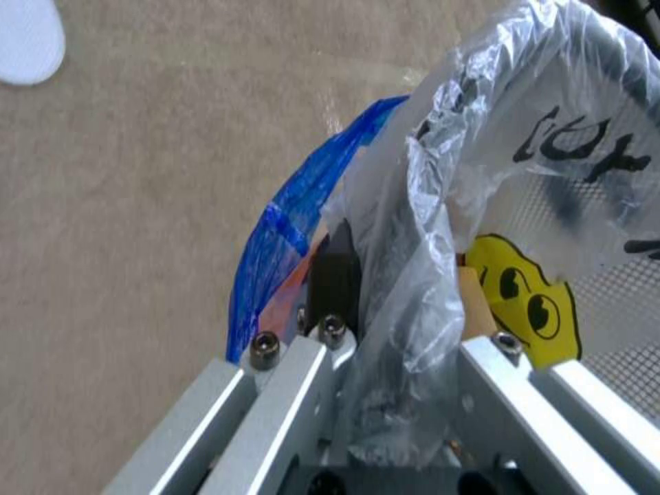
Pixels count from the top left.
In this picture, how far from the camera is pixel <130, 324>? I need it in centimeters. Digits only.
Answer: 38.6
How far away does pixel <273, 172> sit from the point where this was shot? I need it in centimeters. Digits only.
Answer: 53.7
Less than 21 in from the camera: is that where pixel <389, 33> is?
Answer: No.
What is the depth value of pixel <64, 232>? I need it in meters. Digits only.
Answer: 0.378
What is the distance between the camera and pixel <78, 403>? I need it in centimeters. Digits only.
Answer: 34.4
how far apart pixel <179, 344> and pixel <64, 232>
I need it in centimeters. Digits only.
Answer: 15.9
